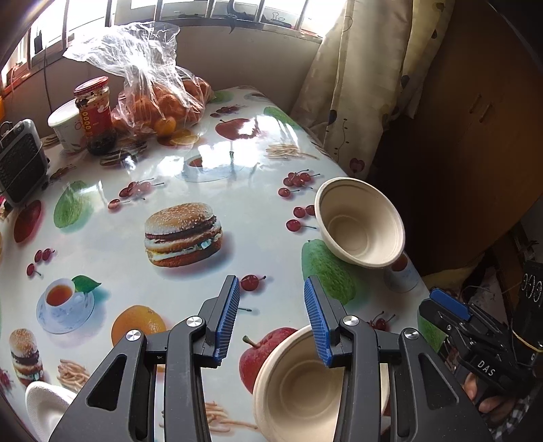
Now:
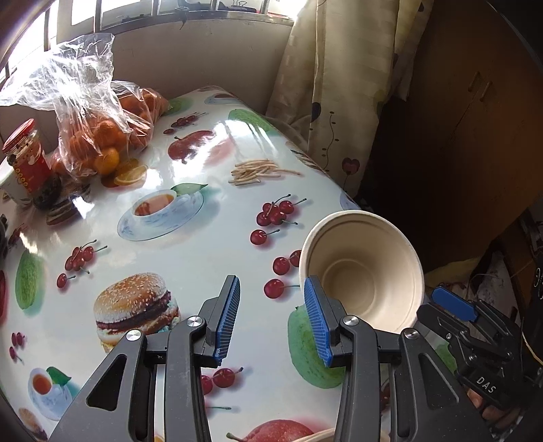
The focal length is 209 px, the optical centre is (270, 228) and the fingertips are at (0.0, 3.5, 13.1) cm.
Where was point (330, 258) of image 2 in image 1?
[333, 212]
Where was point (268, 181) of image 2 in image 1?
[293, 159]
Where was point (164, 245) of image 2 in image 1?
[212, 187]
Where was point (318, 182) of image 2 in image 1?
[330, 166]
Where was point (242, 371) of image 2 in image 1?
[265, 278]
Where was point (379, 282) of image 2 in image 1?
[371, 235]
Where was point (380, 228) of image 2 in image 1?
[371, 193]
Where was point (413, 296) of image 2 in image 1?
[396, 243]
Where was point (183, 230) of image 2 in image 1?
[227, 180]
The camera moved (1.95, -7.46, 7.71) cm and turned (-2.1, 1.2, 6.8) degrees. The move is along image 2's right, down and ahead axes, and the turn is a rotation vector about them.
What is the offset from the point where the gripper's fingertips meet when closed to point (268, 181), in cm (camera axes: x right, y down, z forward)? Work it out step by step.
Same point in image 1: (293, 159)
Lens distortion: too large to triangulate
Estimated depth ≈ 26.4 cm
Right of the camera = (x − centre x) × depth / focal length = (268 − 270) × 26.4 / 209 = -0.3 cm
Down from the camera = (y − centre y) × depth / focal length = (181 − 228) × 26.4 / 209 = -5.9 cm
Offset = (right, down, depth) − fingertips = (-0.3, -5.9, 26.4) − (0.0, 3.5, 13.1) = (-0.3, -9.4, 13.3) cm
Would the fingertips close on that exact spot? no
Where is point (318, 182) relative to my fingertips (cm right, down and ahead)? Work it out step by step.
Same point in image 1: (330, 166)
Lens distortion: too large to triangulate
Estimated depth ≈ 27.5 cm
Right of the camera ≈ 6.6 cm
Down from the camera ≈ -6.2 cm
Offset = (right, down, depth) − fingertips = (6.6, -6.2, 27.5) − (0.0, 3.5, 13.1) = (6.6, -9.7, 14.4) cm
Would the fingertips close on that exact spot? no
